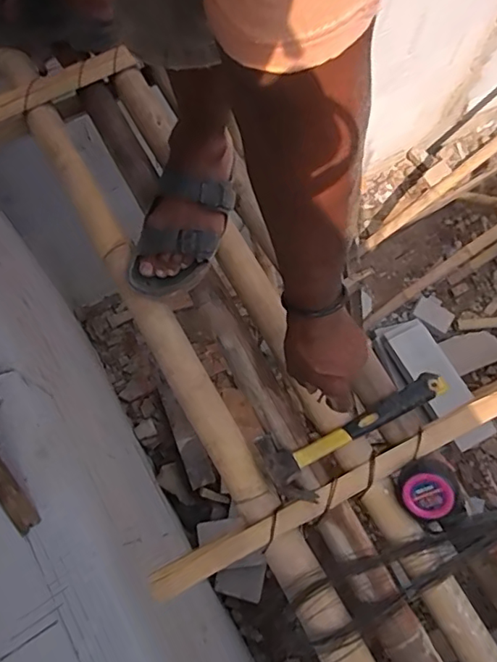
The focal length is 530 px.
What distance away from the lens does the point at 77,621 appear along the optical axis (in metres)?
0.712

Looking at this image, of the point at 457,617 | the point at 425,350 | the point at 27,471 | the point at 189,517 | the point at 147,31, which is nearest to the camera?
the point at 147,31

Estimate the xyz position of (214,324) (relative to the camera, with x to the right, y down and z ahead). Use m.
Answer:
(-0.051, -0.009, 0.760)

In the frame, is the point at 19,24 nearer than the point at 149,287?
No

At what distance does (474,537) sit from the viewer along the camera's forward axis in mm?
679

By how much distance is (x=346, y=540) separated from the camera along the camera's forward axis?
669 mm

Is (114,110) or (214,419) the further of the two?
(114,110)

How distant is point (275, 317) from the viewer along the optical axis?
75.0 cm

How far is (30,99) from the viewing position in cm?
85.9

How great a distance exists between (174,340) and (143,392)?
7.401ft

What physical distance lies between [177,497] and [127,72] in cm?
211.3

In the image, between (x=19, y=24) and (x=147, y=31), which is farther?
(x=19, y=24)

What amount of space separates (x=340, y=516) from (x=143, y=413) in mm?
2267

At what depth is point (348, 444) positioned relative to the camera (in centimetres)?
71.3

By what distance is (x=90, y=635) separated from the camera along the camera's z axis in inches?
28.14

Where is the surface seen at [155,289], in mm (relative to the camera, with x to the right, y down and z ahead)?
(-134, -59, 748)

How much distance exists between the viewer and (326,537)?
2.218 feet

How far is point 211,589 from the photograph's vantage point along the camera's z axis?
248.5 centimetres

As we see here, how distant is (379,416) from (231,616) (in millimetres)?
2295

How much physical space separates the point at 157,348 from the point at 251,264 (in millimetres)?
182

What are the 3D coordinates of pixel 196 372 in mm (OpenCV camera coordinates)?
(-74, 59, 735)

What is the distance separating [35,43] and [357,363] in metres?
0.751

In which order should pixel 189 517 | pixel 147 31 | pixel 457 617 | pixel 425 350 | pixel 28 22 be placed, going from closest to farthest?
pixel 147 31, pixel 457 617, pixel 28 22, pixel 189 517, pixel 425 350
